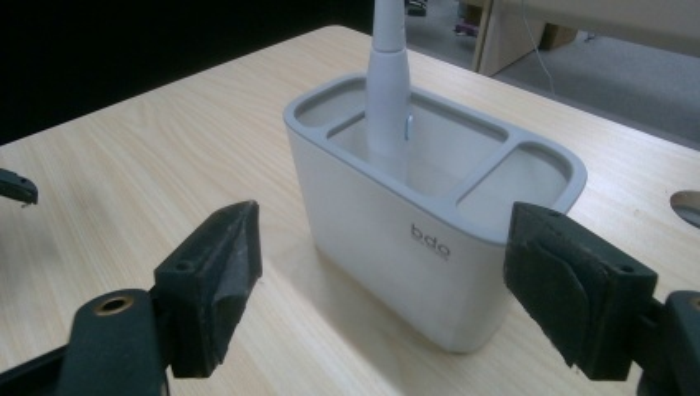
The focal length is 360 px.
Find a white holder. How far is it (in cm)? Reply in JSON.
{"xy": [430, 215], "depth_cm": 14.6}
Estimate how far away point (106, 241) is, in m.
0.29
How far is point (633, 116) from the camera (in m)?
1.65
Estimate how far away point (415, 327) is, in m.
0.22
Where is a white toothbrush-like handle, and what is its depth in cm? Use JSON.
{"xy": [388, 78], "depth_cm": 17.2}
